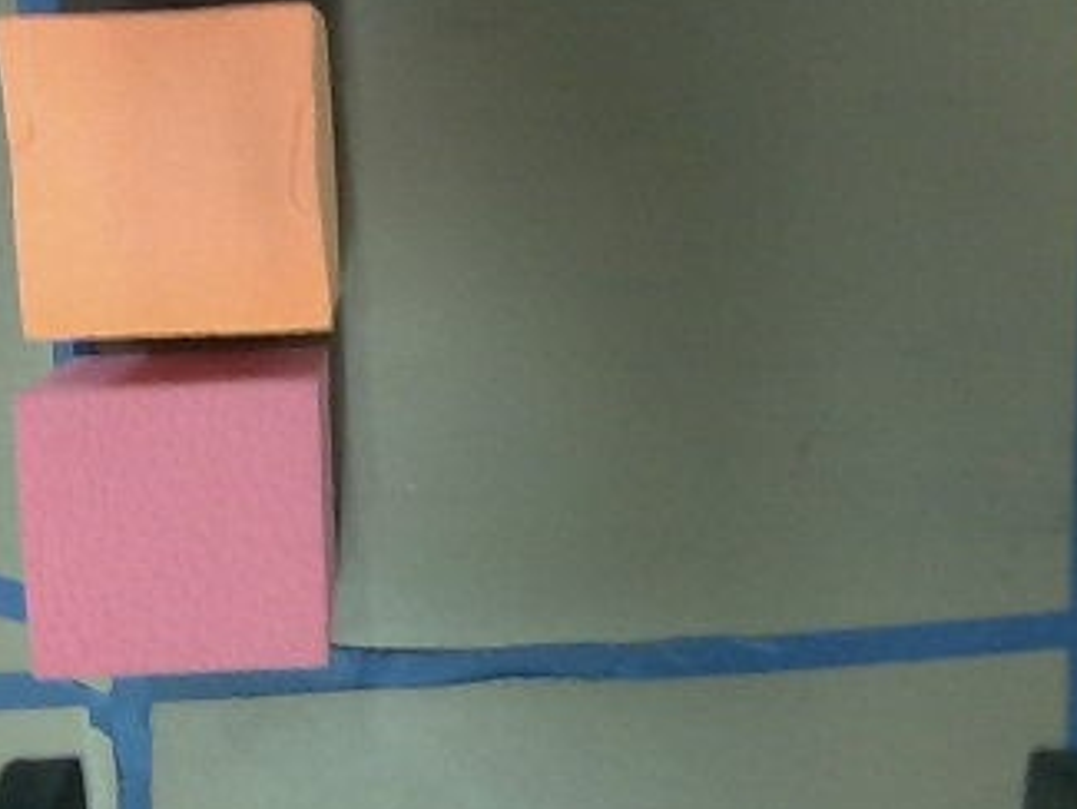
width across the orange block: 0.062 m
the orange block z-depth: 0.298 m
